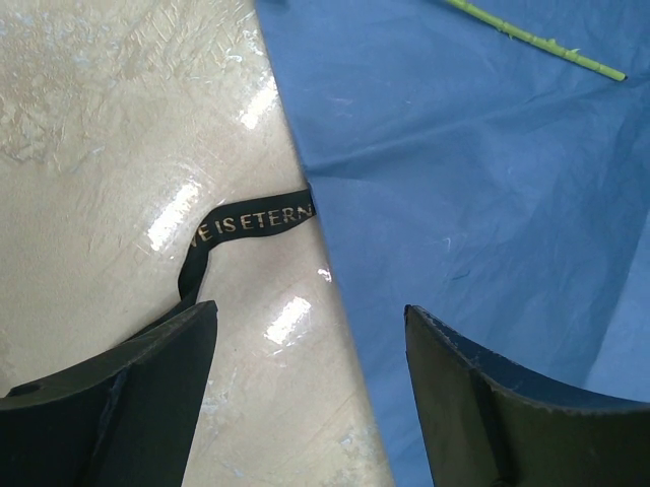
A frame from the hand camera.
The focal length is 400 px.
**Question:** Work out how far left or right the thin green stem is from the claw. Tell me briefly.
**Answer:** Estimate: 14.5 centimeters right.

**Question:** I'd like the distance from the camera to the thin green stem. Tell me briefly.
**Answer:** Somewhere near 24.7 centimeters.

